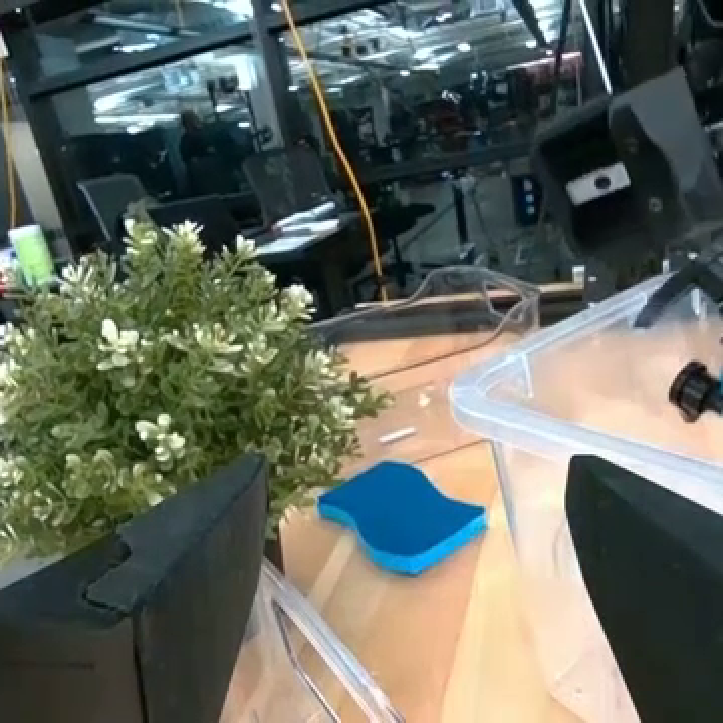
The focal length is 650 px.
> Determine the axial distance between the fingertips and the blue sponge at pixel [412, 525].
approx. 25.4 cm
